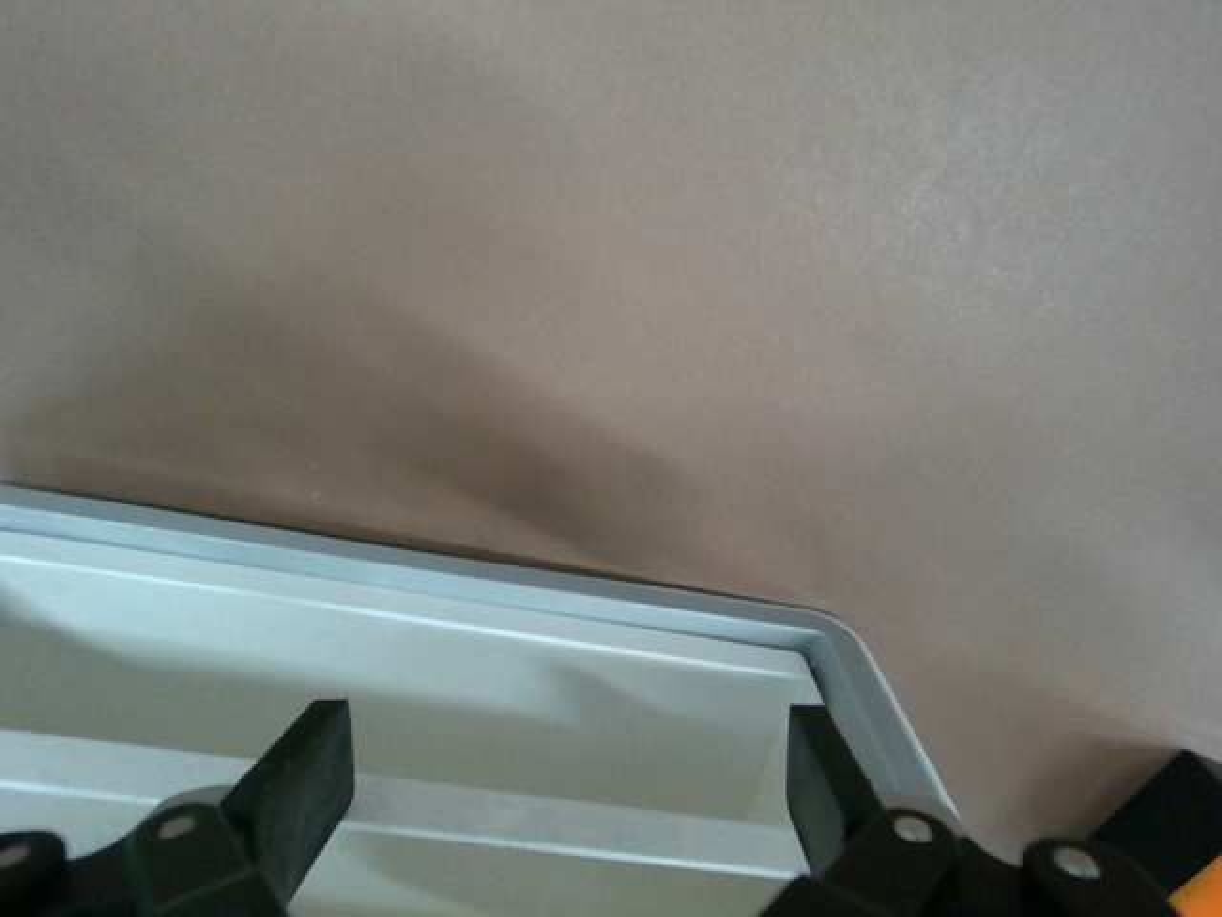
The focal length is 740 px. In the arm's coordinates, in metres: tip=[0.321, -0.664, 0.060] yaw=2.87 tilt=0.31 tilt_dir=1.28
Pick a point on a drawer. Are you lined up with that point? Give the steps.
Drawer: pixel (478, 639)
Spot straight below the gripper: (570, 746)
Gap right in the image ≈ -0.028 m
Gap up in the image ≈ 0.000 m
Image right, in the arm's axes = (cos(yaw), sin(yaw)) = (cos(2.87), sin(2.87)) = (-0.963, 0.268)
Image up, in the arm's axes = (-sin(yaw), cos(yaw)) = (-0.268, -0.963)
Move = gap right · image right + gap up · image up = -0.028 · (-0.963, 0.268) + 0.000 · (-0.268, -0.963) = (0.027, -0.008) m
Goal = tip + move = (0.321, -0.664) + (0.027, -0.008) = (0.348, -0.672) m
Distance to move = √(0.027² + (-0.008)²) = 0.028 m
Lined up (within 0.02 m)? 0.028 ≥ 0.02, so no
